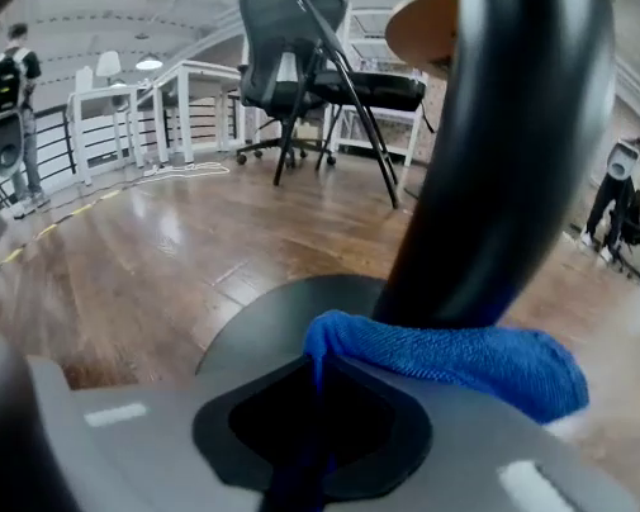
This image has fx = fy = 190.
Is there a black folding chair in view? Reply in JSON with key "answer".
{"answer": "yes"}
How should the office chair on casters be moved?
Push it slowly and steadily, since it can roll freely on its wheels.
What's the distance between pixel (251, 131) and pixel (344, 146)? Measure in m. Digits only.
2.036
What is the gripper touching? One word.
Cloth
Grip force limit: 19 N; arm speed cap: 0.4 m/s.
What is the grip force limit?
19 N
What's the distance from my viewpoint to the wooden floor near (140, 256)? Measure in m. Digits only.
0.279
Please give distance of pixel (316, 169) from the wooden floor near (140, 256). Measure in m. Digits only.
0.978
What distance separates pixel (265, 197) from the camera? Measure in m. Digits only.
0.578
